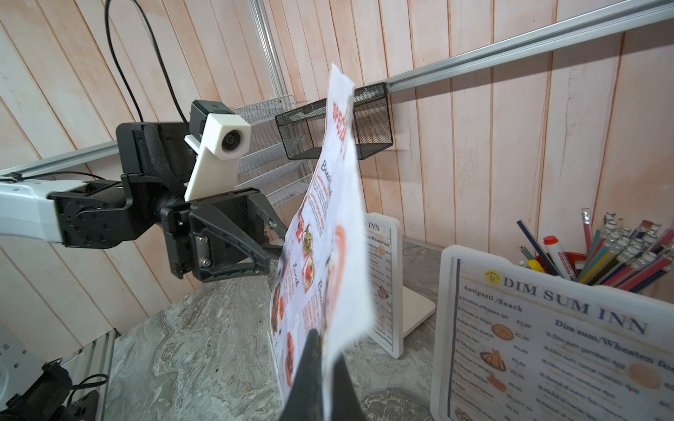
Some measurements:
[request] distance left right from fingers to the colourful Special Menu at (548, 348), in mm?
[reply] 189 mm right.
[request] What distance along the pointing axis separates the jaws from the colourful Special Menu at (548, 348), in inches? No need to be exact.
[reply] 3 in.
